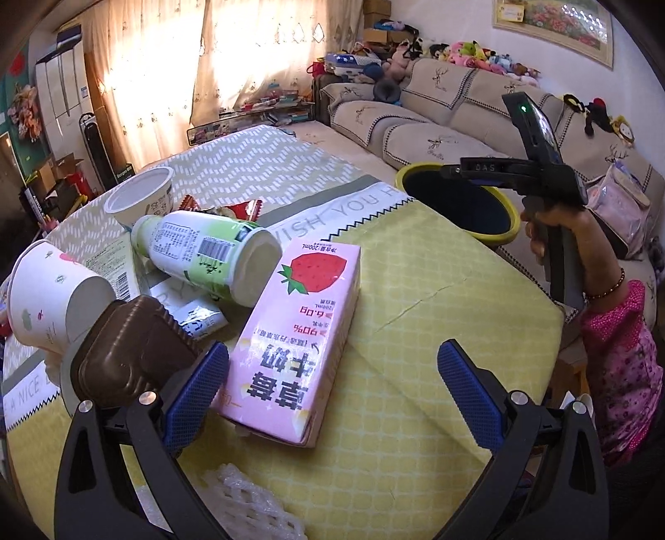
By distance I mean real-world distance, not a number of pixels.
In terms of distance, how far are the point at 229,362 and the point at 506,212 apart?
0.485 meters

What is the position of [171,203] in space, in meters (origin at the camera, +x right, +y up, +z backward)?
(-0.184, 0.082, -0.247)

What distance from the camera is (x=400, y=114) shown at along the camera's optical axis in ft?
4.895

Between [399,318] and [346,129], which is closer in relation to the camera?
[399,318]

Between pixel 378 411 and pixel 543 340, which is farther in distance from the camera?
pixel 543 340

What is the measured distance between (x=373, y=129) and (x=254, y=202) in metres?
1.564

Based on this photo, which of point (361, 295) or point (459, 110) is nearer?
point (361, 295)

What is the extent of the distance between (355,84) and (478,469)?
2.421 metres

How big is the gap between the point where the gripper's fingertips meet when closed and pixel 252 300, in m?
0.060

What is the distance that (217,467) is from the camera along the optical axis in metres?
0.108

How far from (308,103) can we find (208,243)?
2.646 meters

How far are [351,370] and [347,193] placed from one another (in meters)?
0.207

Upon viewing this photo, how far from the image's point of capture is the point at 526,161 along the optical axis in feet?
0.553

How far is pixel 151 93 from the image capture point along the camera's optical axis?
5.126 feet

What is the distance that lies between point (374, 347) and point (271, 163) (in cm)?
30.3

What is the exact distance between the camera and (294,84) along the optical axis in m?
2.211

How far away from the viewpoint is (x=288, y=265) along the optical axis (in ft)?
0.519

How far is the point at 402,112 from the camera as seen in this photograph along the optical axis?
1.557 m

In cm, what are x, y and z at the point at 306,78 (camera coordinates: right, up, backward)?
(-26.0, 212.6, -217.7)

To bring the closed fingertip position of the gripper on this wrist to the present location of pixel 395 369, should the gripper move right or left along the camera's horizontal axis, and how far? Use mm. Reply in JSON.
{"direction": "right", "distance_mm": 42}

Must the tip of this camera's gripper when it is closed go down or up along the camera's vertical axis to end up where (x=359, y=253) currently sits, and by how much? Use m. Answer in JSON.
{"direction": "up", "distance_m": 0.048}

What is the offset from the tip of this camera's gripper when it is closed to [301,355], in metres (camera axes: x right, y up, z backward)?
(-0.014, -0.005, 0.010)

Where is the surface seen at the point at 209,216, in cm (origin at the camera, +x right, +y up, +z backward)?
(-8.5, 4.0, -16.3)

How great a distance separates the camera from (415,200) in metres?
0.289

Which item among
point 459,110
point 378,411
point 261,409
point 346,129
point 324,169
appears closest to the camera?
point 261,409

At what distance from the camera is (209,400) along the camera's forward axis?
8.4cm

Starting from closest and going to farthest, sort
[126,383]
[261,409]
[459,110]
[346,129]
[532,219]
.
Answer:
[126,383]
[261,409]
[532,219]
[459,110]
[346,129]
